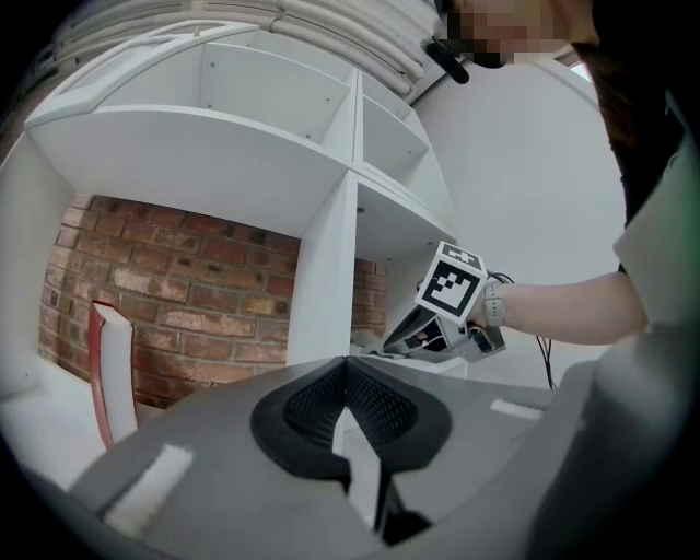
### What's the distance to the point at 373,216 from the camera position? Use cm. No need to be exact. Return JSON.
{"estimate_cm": 27}

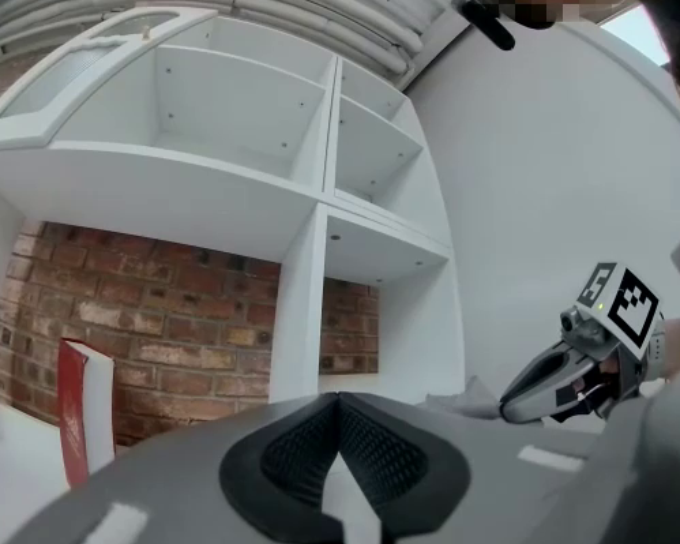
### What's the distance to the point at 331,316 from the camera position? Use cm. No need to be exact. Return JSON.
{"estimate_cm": 57}

